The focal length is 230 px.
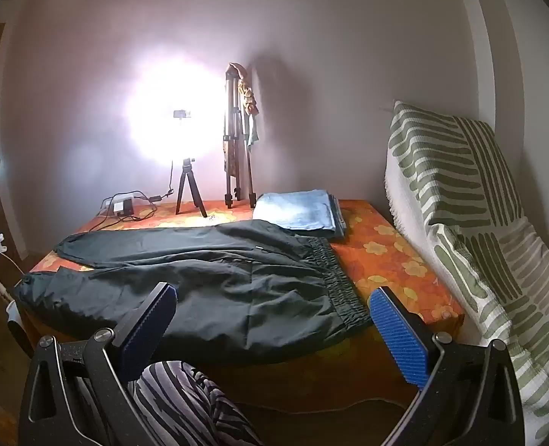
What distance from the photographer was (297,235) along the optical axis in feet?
2.047

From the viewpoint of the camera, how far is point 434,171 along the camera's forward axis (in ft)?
1.892

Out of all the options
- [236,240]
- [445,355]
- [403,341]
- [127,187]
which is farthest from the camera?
[127,187]

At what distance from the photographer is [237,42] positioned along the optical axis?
2.118ft

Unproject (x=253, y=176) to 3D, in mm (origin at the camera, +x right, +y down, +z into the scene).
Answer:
(-79, -180, 889)

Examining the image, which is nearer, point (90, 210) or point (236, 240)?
point (236, 240)

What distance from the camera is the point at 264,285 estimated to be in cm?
44.4

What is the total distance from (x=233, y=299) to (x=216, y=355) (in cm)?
12.1

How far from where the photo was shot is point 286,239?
578 mm

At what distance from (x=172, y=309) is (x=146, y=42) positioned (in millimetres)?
952

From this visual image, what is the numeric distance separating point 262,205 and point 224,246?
27.6cm

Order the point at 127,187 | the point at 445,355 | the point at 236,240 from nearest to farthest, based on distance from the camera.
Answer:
the point at 445,355 < the point at 236,240 < the point at 127,187

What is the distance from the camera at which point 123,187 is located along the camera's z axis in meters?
0.806

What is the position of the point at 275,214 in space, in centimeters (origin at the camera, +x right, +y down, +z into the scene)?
(0.4, -2.6, 73.6)

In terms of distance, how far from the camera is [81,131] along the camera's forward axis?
2.160ft

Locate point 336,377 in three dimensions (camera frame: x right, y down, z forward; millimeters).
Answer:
(112, 279, 345)

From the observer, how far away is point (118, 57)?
56.9 centimetres

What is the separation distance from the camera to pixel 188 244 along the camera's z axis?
59.5 centimetres

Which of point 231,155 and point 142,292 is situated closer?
point 142,292

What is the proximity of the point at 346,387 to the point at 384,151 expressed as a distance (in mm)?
857

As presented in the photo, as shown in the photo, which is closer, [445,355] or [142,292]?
[445,355]

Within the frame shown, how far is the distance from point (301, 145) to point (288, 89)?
0.222 metres

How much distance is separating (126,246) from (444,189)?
3.150 feet
